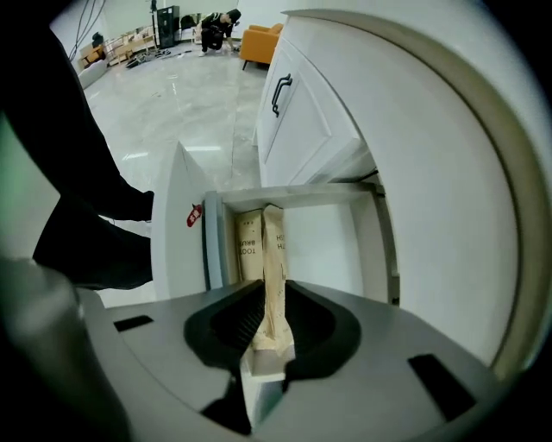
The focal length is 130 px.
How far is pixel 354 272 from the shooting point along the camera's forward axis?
199 millimetres

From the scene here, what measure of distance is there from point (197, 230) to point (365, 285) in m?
0.266

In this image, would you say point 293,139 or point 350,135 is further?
point 293,139

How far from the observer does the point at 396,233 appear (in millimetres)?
86

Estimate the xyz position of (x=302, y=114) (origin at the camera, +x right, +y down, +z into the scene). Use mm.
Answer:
(52, -208, 218)

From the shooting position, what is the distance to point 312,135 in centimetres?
19.7

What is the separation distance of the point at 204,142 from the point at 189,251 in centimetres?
92.6

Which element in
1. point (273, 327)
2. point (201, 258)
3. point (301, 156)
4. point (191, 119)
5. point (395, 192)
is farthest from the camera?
point (191, 119)

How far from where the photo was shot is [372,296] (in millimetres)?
171

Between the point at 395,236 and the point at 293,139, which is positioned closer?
the point at 395,236

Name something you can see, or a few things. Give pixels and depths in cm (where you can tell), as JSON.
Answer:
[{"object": "dark handle", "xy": [278, 92]}, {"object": "white pull-out drawer", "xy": [337, 232], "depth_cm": 19.9}, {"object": "slim tan paper toothbrush box", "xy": [274, 251], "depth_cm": 17.0}]

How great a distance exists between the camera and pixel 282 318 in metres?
0.161

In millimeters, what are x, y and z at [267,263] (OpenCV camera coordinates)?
(-12, 61, 168)

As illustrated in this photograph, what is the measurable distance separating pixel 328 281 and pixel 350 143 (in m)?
0.200

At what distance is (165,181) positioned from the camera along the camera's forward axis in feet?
0.251

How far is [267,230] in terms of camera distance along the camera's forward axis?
17.0 cm

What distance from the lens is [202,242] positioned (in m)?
0.119

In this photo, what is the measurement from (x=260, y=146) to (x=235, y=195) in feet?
1.946
